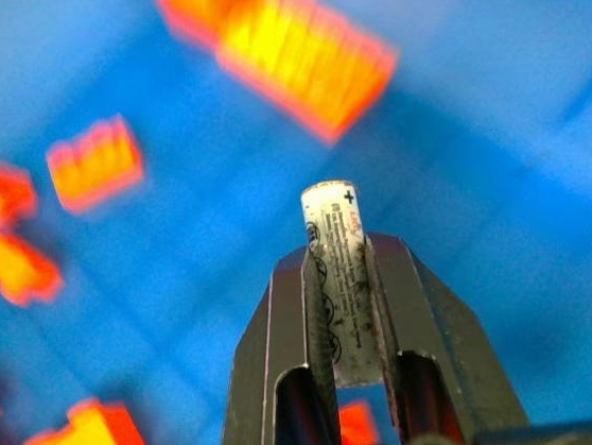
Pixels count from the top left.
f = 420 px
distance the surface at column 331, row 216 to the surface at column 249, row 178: 6.5 cm.
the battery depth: 9.7 cm.
